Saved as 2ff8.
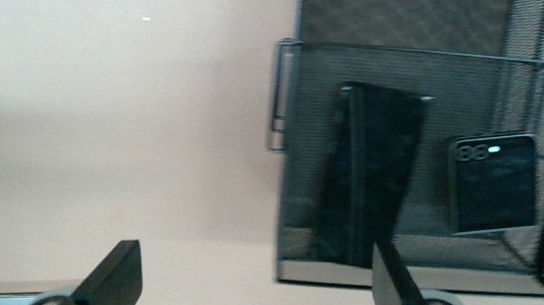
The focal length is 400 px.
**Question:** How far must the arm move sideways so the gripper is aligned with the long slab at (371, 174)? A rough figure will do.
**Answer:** 3 inches right

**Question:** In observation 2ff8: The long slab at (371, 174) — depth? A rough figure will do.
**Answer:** ~13 inches

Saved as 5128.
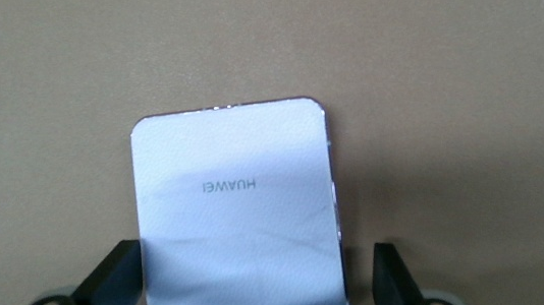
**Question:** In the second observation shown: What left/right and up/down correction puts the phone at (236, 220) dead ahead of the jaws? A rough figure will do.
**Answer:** 0 inches left and 1 inch up

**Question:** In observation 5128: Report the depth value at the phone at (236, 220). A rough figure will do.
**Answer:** ~6 inches

